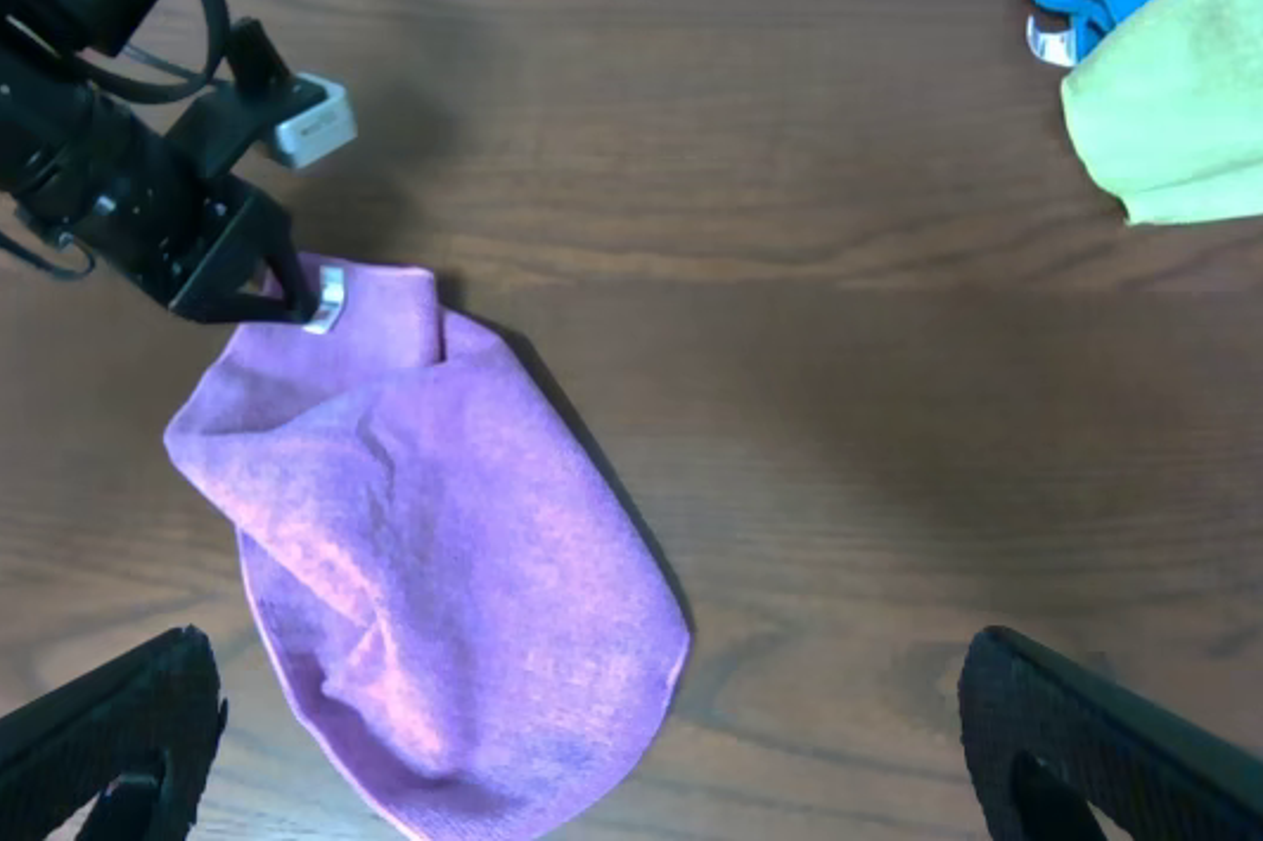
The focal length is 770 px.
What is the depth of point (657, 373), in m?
0.40
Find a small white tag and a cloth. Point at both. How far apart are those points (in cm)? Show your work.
Small white tag: pixel (1050, 46), depth: about 44.7 cm
Cloth: pixel (467, 612), depth: about 34.1 cm
Difference across the image: about 44.6 cm
Depth difference = 44.7 - 34.1 = 10.6 cm
Total distance = sqrt(difference across the image^2 + depth difference^2) = sqrt(44.6^2 + 10.6^2) = 45.8 cm
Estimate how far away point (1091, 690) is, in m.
0.07
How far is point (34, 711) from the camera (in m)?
0.07
